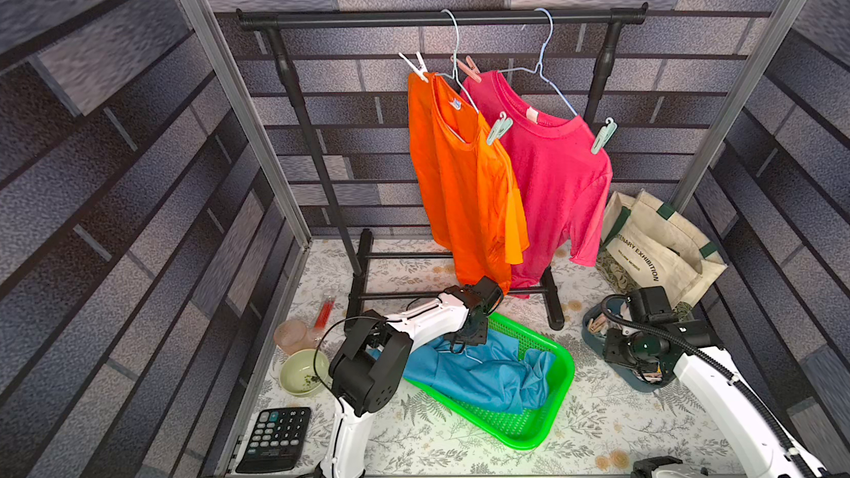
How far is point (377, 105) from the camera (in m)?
0.931
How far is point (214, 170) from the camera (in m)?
0.824
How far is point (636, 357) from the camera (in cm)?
67.4
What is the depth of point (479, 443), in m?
0.831
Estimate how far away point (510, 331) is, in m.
0.926
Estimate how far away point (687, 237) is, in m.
1.011
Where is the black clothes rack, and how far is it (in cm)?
(549, 275), 111.3 cm
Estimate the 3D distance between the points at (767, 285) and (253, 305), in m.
1.243
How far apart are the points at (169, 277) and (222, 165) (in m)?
0.308
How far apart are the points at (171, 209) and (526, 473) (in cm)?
88.3
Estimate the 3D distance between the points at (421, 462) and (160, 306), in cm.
59.5
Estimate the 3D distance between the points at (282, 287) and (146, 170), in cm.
56.4
